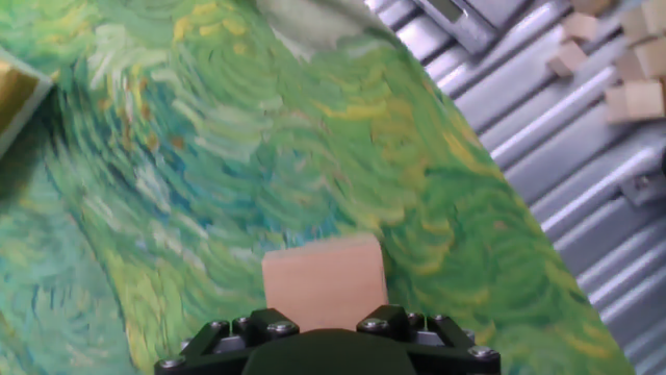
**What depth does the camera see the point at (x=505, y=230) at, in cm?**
41.8

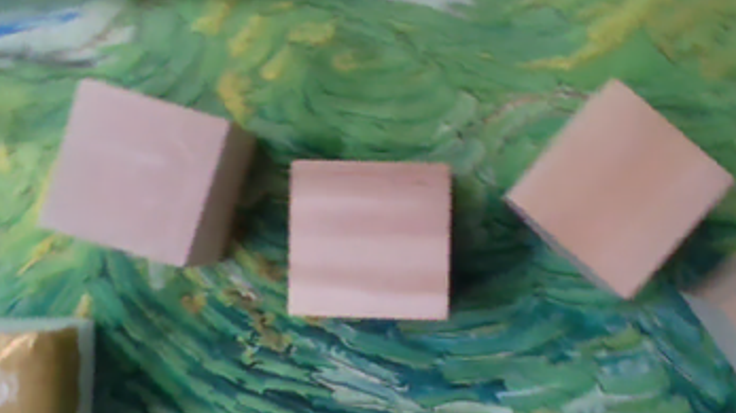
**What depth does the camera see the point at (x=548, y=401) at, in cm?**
40.8

